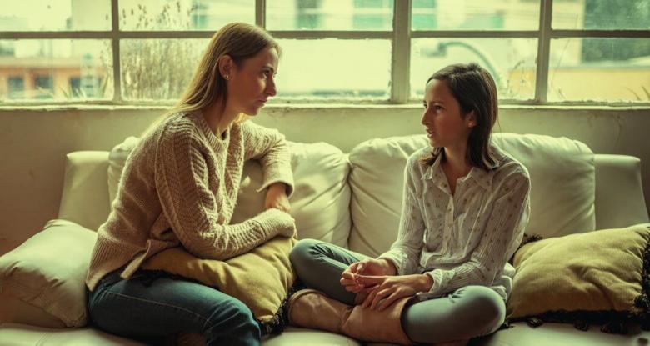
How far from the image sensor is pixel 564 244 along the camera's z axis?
6.87 feet

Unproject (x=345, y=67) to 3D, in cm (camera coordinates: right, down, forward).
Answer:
(8, -43, 281)

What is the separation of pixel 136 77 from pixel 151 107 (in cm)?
17

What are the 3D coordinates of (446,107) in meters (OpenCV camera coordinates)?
(0.35, -0.19, 2.00)

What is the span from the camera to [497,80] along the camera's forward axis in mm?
2795

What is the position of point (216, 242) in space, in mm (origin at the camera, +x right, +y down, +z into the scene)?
(-309, 197, 1958)

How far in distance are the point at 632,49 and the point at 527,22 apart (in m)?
0.44

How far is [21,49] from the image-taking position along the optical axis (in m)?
2.84

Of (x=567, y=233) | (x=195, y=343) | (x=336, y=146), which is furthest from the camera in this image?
(x=336, y=146)

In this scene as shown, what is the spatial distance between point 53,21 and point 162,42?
46cm

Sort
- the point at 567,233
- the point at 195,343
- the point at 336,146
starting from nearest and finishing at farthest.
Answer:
the point at 195,343, the point at 567,233, the point at 336,146

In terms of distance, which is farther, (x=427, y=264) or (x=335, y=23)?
(x=335, y=23)

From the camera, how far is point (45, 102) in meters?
2.85

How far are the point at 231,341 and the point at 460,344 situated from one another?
59 centimetres

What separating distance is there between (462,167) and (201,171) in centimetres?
77

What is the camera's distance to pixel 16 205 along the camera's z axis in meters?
2.79

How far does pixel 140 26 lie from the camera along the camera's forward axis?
279cm

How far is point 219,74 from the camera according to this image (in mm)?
2068

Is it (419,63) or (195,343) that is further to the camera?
(419,63)

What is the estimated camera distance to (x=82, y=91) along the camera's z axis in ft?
9.34

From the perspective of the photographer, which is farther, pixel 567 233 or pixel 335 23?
pixel 335 23

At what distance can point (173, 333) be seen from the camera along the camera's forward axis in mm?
1862

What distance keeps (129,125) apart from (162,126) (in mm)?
840
